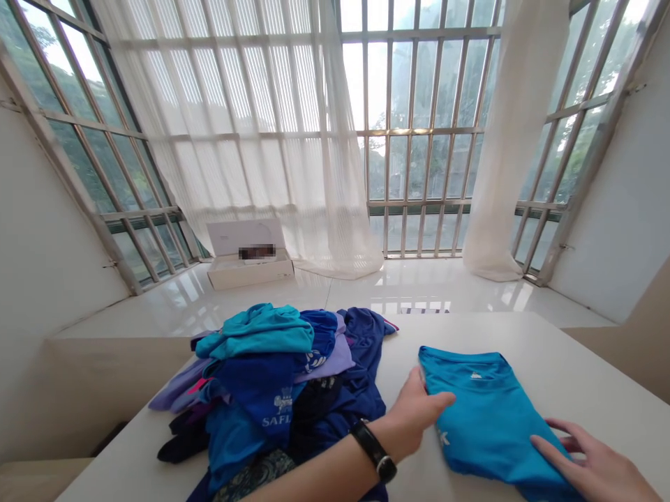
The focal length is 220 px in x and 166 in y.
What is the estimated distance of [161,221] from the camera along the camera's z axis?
4.056ft

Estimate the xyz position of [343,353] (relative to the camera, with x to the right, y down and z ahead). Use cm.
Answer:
(2.0, 28.1, 45.0)

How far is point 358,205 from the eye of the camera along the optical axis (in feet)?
3.498

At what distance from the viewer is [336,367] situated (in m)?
0.413

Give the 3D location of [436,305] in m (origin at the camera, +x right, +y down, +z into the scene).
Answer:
(0.699, 0.488, 1.410)

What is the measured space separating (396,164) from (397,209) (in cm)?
29.0

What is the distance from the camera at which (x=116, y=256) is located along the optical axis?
1.019 m

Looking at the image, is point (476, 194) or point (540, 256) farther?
point (476, 194)

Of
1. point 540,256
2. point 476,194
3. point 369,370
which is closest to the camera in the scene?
point 369,370

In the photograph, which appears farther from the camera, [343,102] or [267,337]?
[343,102]

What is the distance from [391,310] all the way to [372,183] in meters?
1.119

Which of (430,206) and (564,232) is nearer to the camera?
(564,232)

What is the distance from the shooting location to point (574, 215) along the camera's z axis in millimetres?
673

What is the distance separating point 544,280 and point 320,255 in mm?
1036

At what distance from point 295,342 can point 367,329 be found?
0.243 m

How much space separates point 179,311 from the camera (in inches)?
53.45

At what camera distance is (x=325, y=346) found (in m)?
0.429

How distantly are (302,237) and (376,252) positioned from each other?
0.421 metres

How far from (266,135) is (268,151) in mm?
81

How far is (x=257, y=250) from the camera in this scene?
1.239 meters

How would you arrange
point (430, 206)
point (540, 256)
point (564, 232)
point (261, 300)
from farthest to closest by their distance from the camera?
point (261, 300) → point (430, 206) → point (540, 256) → point (564, 232)

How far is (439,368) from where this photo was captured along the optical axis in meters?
0.409

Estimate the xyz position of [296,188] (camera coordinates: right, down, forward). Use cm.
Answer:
(-18.0, -40.9, 109.4)
